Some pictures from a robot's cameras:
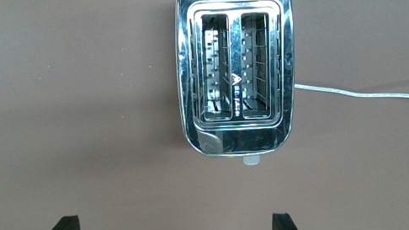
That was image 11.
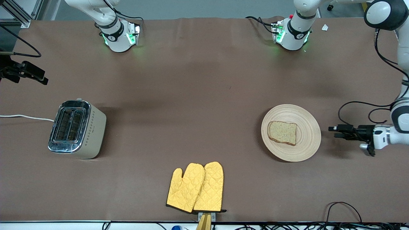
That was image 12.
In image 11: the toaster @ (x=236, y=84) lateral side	right
